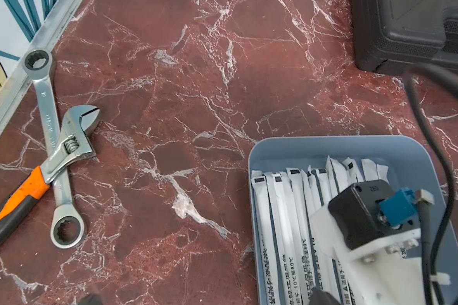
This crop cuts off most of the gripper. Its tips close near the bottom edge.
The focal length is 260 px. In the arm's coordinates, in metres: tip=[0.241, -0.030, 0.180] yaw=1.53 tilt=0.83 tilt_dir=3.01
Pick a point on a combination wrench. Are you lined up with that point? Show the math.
Combination wrench: at (38, 62)
Where the gripper would land, going straight down: (191, 275)
Gap right in the image ≈ -0.196 m
Gap up in the image ≈ 0.232 m
Image right, in the arm's axes = (cos(yaw), sin(yaw)) = (cos(1.53), sin(1.53)) = (0.041, 0.999)
Image up, in the arm's axes = (-sin(yaw), cos(yaw)) = (-0.999, 0.041)
Move = gap right × image right + gap up × image up = -0.196 × (0.041, 0.999) + 0.232 × (-0.999, 0.041) = (-0.240, -0.186) m
Goal = tip + move = (0.241, -0.030) + (-0.240, -0.186) = (0.001, -0.216) m
Length of the move = √((-0.240)² + (-0.186)²) = 0.304 m
Lined up (within 0.02 m)? 0.304 ≥ 0.02, so no
